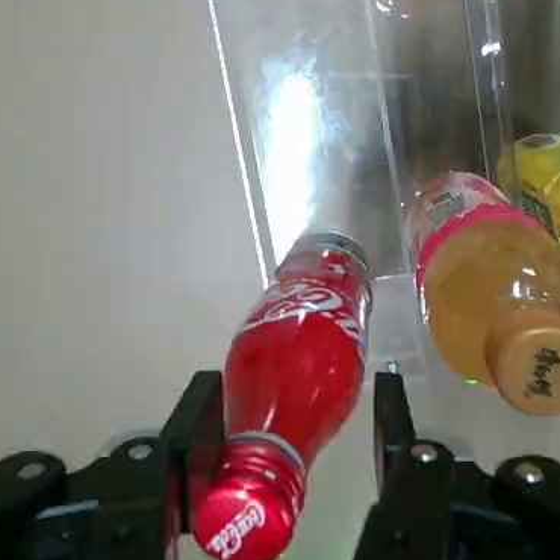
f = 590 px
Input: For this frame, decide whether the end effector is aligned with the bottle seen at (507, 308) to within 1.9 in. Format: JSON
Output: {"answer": false}
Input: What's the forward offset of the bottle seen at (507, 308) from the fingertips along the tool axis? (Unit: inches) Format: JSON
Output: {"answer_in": 1.8}
